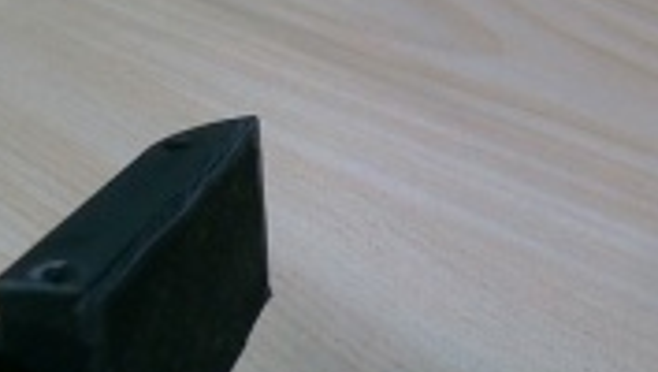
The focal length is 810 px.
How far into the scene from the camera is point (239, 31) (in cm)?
20.4

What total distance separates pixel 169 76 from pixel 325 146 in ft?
0.149

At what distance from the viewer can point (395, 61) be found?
0.621 ft

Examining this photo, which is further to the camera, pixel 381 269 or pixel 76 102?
pixel 76 102

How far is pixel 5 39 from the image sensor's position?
213mm

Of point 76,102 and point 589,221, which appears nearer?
point 589,221

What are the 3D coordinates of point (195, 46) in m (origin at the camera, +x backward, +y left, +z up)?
(-0.202, 0.031, 0.034)

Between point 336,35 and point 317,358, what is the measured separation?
0.086 meters

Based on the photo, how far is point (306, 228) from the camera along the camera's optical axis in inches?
6.31

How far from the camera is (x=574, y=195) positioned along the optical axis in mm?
155

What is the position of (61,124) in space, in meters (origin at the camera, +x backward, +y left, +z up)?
(-0.190, 0.056, 0.014)

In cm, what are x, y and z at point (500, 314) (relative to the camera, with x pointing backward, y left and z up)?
(-14.1, -3.0, -2.2)

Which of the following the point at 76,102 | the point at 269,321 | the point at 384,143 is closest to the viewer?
the point at 269,321

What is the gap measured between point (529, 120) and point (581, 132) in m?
0.012

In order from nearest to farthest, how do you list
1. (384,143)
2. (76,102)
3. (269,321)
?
(269,321) < (384,143) < (76,102)

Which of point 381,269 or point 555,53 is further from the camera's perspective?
point 555,53

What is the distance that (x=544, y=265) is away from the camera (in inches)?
5.74

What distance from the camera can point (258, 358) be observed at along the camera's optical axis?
0.470 ft

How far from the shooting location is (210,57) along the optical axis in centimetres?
19.8

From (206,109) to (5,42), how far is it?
2.34 inches

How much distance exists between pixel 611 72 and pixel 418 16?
0.051 meters

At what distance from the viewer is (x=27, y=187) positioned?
7.00 inches
